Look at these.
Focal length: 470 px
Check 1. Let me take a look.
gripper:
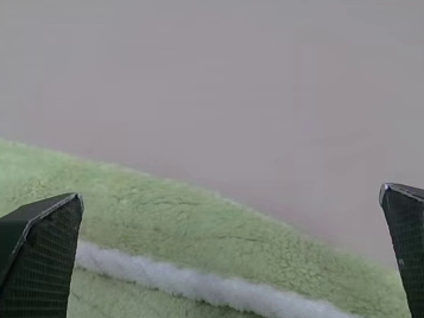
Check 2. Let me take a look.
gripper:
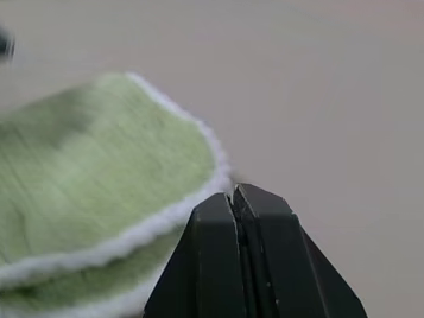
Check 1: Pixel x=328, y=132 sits 24.0 centimeters from the camera.
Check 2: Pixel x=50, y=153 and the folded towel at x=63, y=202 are 4.4 centimeters apart.
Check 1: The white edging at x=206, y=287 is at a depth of 15.5 centimeters.
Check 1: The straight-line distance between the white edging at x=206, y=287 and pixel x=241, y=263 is 1.4 centimeters.
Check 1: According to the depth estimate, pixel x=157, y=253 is 16.9 centimeters from the camera.
